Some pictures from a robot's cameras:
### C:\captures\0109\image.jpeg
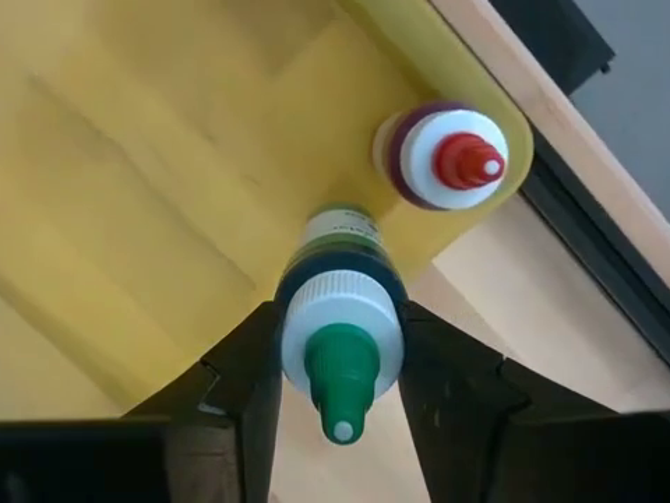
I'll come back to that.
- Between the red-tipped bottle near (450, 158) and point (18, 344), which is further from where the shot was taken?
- The farther one is point (18, 344).
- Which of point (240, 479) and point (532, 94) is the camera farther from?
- The farther one is point (532, 94).
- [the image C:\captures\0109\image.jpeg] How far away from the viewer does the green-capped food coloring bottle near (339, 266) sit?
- 10.9 cm from the camera.
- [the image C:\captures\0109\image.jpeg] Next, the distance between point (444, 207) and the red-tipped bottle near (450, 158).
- Somewhere around 1.6 cm.
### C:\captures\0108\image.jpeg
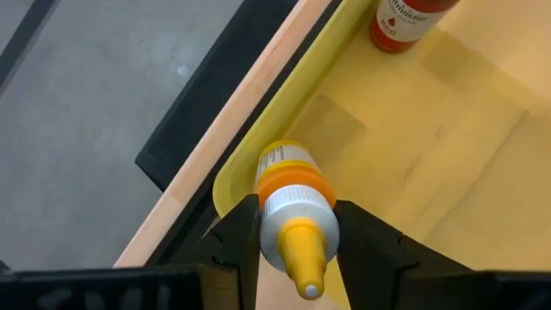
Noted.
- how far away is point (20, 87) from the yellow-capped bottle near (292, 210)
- About 152.4 cm, straight-line.
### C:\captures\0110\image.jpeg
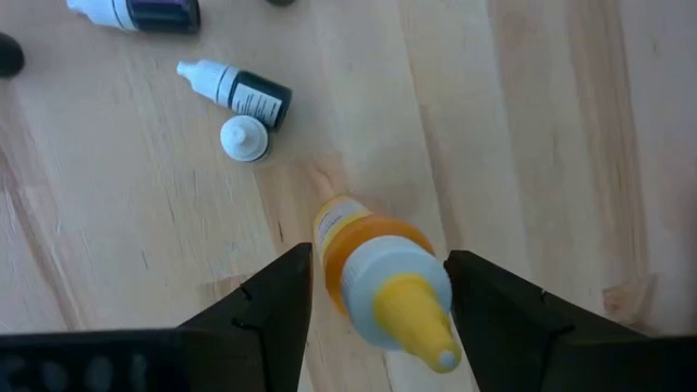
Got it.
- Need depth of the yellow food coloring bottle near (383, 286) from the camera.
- Close to 8.4 cm.
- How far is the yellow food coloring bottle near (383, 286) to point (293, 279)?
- I get 2.2 cm.
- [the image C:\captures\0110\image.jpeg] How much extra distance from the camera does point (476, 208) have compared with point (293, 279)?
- Approximately 11.1 cm.
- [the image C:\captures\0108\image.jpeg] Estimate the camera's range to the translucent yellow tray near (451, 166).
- The depth is 19.8 cm.
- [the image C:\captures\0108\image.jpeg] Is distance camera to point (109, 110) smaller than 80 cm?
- No.
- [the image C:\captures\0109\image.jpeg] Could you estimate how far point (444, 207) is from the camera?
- 13.3 cm or so.
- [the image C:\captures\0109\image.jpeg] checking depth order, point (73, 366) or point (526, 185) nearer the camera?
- Point (526, 185) is nearer the lens.
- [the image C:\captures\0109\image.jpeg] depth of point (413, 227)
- Depth: 23.1 cm.
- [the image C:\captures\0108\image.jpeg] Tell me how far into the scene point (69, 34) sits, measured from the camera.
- Its depth is about 114.7 cm.
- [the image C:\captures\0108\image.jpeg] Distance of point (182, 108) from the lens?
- Close to 55.7 cm.
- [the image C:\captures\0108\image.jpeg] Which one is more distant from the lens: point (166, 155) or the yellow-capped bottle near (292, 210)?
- Point (166, 155) is the more distant one.
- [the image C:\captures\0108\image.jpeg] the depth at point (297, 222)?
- 8.9 cm or so.
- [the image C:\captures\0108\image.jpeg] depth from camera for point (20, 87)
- The depth is 116.7 cm.
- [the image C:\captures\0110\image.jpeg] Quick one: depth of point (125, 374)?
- About 3.6 cm from the camera.
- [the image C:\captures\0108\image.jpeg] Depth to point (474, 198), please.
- Close to 19.7 cm.
